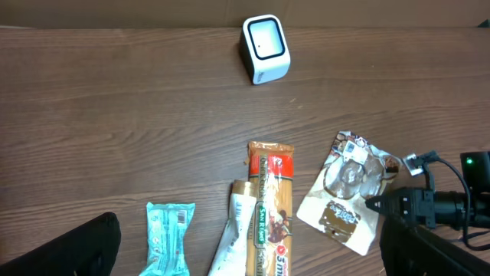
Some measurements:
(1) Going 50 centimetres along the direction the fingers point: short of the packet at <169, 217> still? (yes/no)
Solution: no
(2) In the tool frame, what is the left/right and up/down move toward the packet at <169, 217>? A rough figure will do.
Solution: left 13 centimetres, then down 24 centimetres
